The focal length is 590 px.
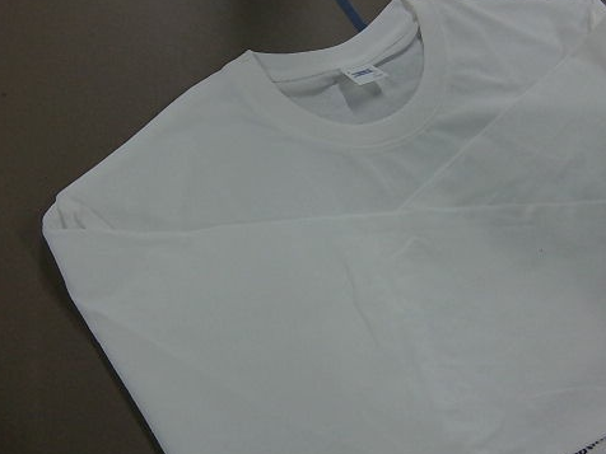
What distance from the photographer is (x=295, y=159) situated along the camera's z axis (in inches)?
16.74

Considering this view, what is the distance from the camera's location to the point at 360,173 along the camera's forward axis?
1.416 feet

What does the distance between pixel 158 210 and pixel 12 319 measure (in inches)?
4.24

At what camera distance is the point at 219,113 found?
1.398 feet

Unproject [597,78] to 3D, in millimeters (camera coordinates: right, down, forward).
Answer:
(257, -130, 516)

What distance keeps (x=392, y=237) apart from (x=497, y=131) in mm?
137

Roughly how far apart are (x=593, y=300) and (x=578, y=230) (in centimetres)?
5.4

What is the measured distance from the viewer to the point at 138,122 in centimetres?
41.1

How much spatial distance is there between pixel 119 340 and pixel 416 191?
229 mm

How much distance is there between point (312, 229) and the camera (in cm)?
40.5

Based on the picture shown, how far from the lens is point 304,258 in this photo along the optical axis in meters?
0.395

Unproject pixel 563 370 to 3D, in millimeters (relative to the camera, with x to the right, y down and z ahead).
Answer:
(172, 95, 399)

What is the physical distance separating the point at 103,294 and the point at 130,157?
9.7cm

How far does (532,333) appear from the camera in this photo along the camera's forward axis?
1.332 ft

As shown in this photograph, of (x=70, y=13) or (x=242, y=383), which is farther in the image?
(x=70, y=13)

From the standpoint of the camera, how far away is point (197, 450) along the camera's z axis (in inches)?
13.19

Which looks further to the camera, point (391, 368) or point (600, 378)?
point (600, 378)

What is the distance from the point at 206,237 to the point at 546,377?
24.0cm

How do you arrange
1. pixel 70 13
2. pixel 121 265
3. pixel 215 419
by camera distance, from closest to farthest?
pixel 215 419, pixel 121 265, pixel 70 13

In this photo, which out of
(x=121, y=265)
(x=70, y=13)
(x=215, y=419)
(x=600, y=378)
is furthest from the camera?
(x=70, y=13)

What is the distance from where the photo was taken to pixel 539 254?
43.3 cm

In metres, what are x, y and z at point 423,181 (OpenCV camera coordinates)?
(0.089, -0.034, 0.440)

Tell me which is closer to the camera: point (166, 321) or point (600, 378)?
point (166, 321)
